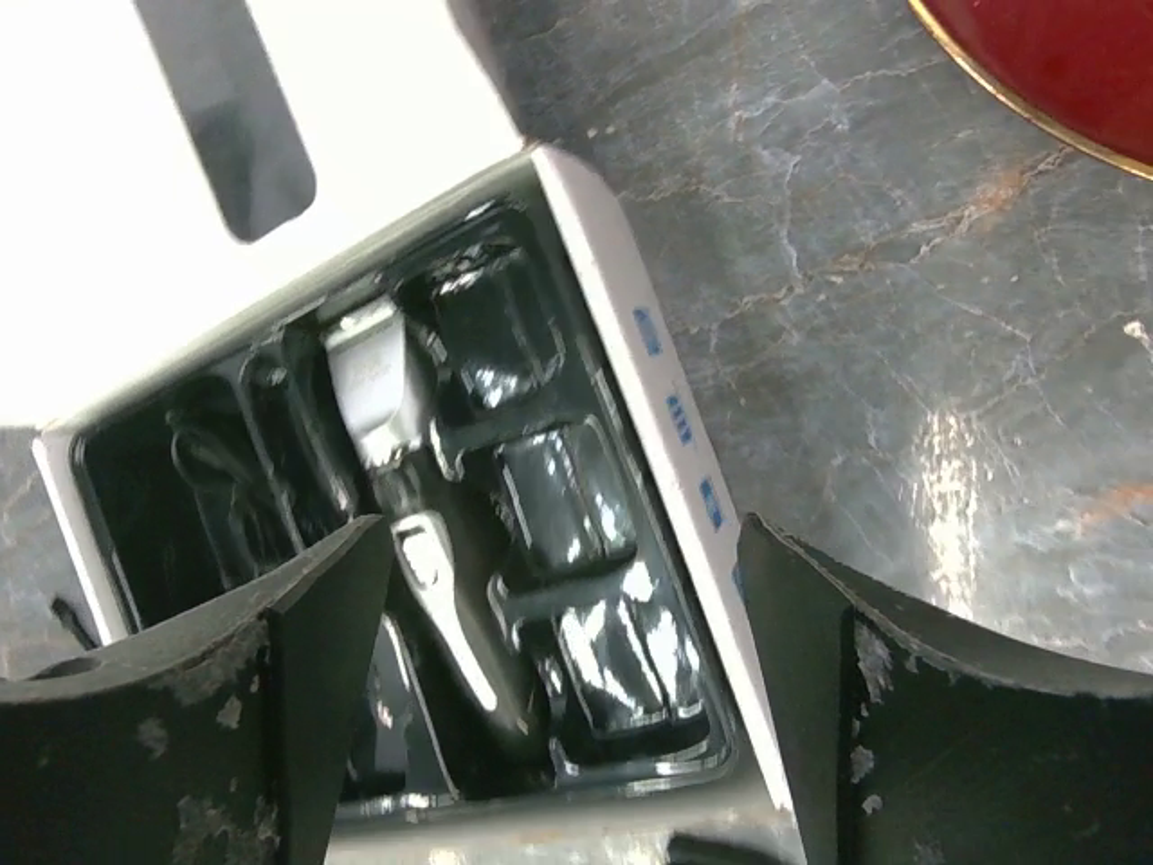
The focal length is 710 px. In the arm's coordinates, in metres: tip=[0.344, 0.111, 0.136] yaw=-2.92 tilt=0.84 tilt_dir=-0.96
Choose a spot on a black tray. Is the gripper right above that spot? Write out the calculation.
Black tray: at (136, 487)
Where the gripper would land: (651, 483)
Gap right in the image ≈ -0.232 m
Gap up in the image ≈ -0.016 m
Image right, in the arm's axes = (cos(yaw), sin(yaw)) = (cos(-2.92), sin(-2.92)) = (-0.976, -0.220)
Image up, in the arm's axes = (-sin(yaw), cos(yaw)) = (0.220, -0.976)
Move = gap right × image right + gap up × image up = -0.232 × (-0.976, -0.220) + (-0.016) × (0.220, -0.976) = (0.223, 0.067) m
Target = tip + move = (0.344, 0.111) + (0.223, 0.067) = (0.567, 0.178) m
Distance to move = √(0.223² + 0.067²) = 0.233 m
Lined up (within 0.02 m)? 0.233 ≥ 0.02, so no
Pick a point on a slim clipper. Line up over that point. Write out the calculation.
Slim clipper: at (411, 523)
Where the gripper would land: (651, 483)
Gap right in the image ≈ -0.092 m
Gap up in the image ≈ -0.021 m
Image right, in the arm's axes = (cos(yaw), sin(yaw)) = (cos(-2.92), sin(-2.92)) = (-0.976, -0.220)
Image up, in the arm's axes = (-sin(yaw), cos(yaw)) = (0.220, -0.976)
Move = gap right × image right + gap up × image up = -0.092 × (-0.976, -0.220) + (-0.021) × (0.220, -0.976) = (0.085, 0.041) m
Target = tip + move = (0.344, 0.111) + (0.085, 0.041) = (0.429, 0.152) m
Distance to move = √(0.085² + 0.041²) = 0.094 m
Already lined up (within 0.02 m)? 0.094 ≥ 0.02, so no
